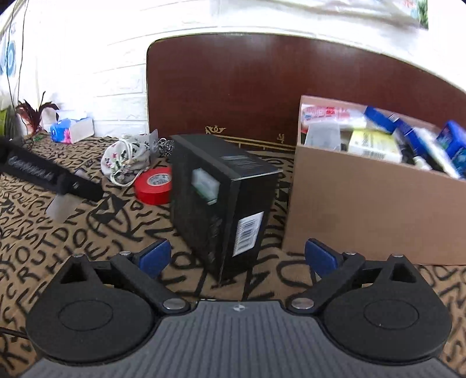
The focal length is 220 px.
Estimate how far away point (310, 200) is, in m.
0.176
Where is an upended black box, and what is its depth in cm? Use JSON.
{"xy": [221, 203], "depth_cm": 14.5}
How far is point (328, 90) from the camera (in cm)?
35.6
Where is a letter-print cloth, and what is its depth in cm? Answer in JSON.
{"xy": [58, 241], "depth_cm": 19.3}
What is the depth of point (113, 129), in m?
0.542
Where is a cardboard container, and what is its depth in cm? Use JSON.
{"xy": [364, 218], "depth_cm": 16.9}
